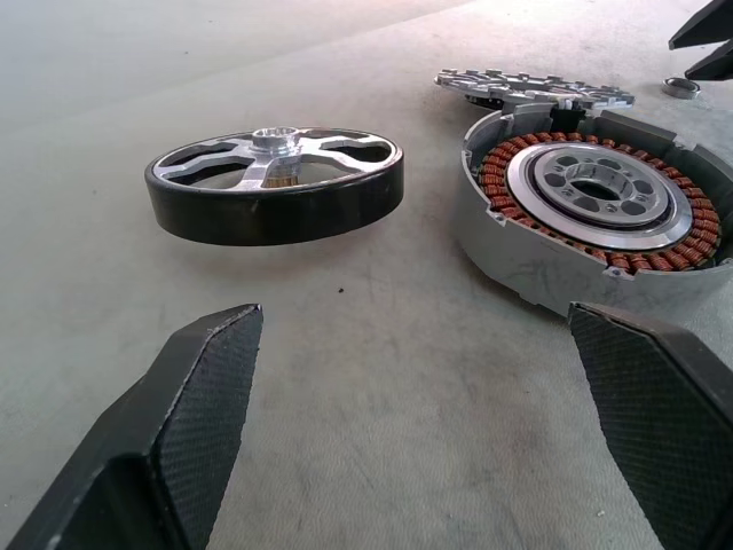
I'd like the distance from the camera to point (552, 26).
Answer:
33.7 centimetres from the camera.
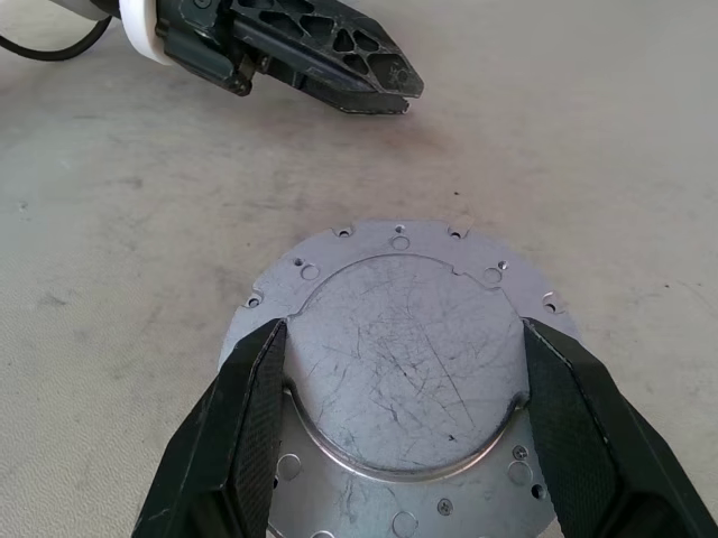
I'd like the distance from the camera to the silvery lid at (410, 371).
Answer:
10.0 centimetres from the camera.
